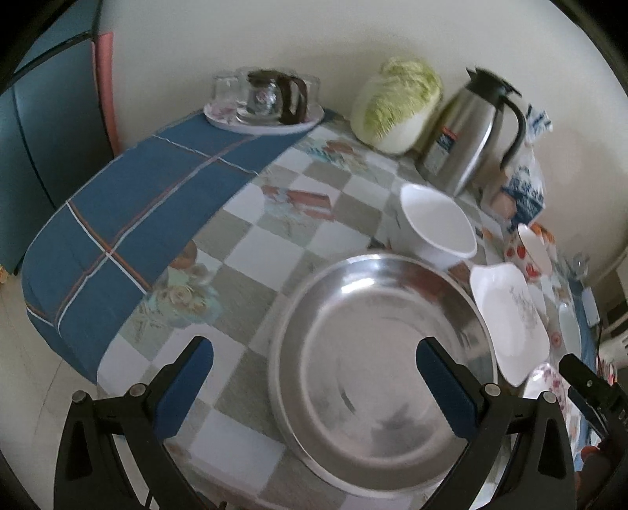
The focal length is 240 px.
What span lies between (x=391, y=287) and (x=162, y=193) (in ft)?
1.052

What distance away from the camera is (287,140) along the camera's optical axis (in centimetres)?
39.2

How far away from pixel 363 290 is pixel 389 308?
34 millimetres

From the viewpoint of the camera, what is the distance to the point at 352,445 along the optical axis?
16.3 cm

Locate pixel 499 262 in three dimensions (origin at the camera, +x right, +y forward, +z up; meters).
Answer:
(0.337, 0.338, 0.012)

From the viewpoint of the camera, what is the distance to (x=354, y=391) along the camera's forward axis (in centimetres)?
19.1

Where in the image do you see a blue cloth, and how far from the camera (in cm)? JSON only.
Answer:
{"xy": [130, 220], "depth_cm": 24.0}

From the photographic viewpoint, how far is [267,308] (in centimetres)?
21.9

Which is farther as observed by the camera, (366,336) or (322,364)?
(366,336)

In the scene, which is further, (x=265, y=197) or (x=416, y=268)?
(x=265, y=197)

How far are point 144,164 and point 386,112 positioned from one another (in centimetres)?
42.4

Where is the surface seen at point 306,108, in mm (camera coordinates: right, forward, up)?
(-12, 387, 309)

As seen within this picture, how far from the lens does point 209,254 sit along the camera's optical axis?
23.8cm

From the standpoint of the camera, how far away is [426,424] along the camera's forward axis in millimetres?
180

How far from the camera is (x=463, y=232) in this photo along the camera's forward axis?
267 millimetres

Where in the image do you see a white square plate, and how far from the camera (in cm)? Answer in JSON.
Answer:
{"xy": [510, 322], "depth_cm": 26.3}

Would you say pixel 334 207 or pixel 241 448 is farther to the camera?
pixel 334 207

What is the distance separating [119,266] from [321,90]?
59.4 cm

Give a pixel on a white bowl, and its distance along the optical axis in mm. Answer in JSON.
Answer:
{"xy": [438, 228], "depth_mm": 307}

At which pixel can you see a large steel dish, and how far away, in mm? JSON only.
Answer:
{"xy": [387, 373], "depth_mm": 206}

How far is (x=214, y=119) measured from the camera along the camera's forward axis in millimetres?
392
